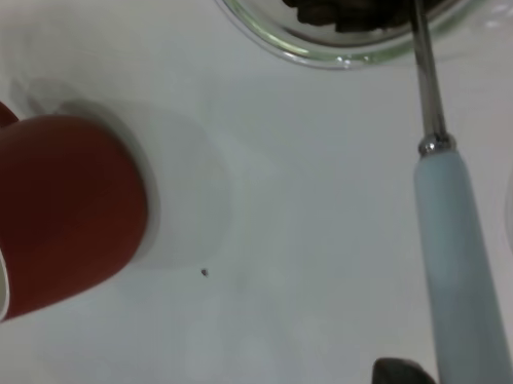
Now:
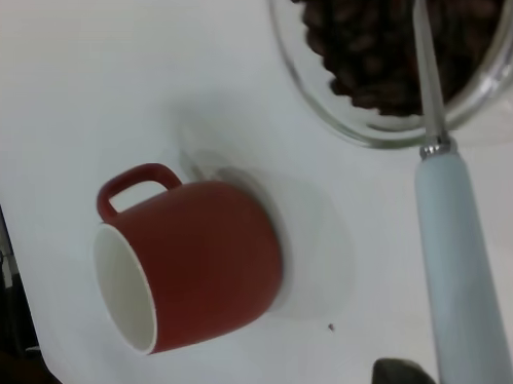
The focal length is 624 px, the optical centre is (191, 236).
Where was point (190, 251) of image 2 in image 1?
[45, 197]
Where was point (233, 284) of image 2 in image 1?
[97, 234]
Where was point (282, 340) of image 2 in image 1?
[145, 291]
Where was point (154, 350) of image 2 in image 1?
[6, 317]
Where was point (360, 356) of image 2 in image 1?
[236, 301]
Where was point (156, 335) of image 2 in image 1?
[9, 299]
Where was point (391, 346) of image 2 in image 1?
[272, 287]
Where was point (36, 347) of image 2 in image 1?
out of view
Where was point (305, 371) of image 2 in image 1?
[173, 321]
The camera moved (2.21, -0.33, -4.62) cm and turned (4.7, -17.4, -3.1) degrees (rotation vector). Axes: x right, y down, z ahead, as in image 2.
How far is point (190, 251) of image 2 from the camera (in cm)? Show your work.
In image 1: (45, 197)
Lens distortion: small
Without the rotation = (45, 197) rotated by (-4.7, 17.4, 3.1) degrees = (238, 246)
Disparity in x = 238 - 190 = 48 px
Pixels from centre = 238 - 191 = 47 px
Depth = (focal length × move right - pixels from centre × move ahead) / disparity = (624 × 2.21 - 47 × (-4.62)) / 48 = (1379.04 - (-217.14)) / 48 = 1596.18 / 48 = 33.3 cm
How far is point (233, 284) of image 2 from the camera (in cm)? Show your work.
In image 1: (97, 234)
Lens distortion: small
Without the rotation = (97, 234) rotated by (-4.7, 17.4, 3.1) degrees = (287, 286)
Disparity in x = 287 - 233 = 54 px
Pixels from centre = 287 - 191 = 96 px
Depth = (focal length × move right - pixels from centre × move ahead) / disparity = (624 × 2.21 - 96 × (-4.62)) / 54 = (1379.04 - (-443.52)) / 54 = 1822.56 / 54 = 33.8 cm
